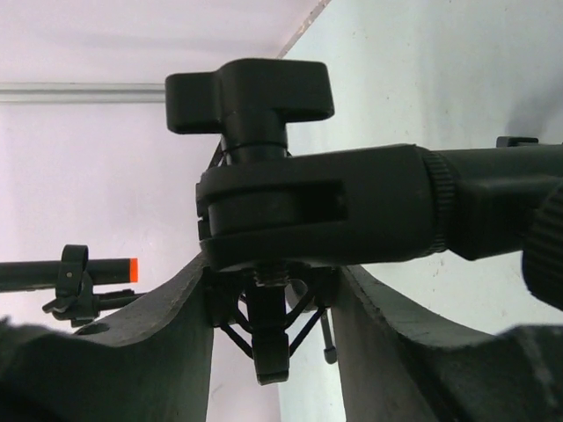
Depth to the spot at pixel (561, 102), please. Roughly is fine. Maybe 20 cm.
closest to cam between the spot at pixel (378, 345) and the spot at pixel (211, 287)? Should be the spot at pixel (378, 345).
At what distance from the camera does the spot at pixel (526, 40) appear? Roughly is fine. 21 cm from the camera.
